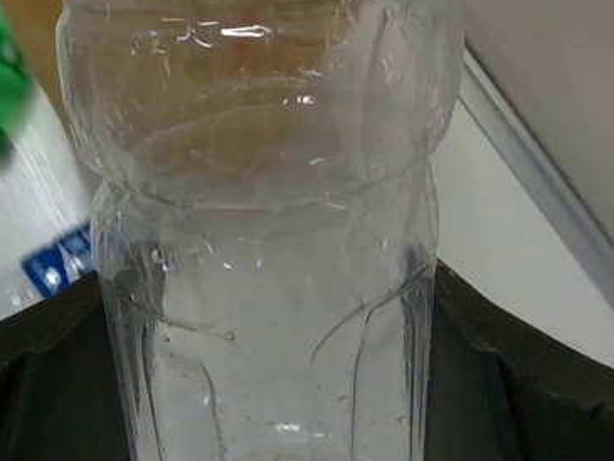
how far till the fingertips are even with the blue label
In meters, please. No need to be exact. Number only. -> 0.17
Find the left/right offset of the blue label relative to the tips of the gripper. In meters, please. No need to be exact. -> left 0.17
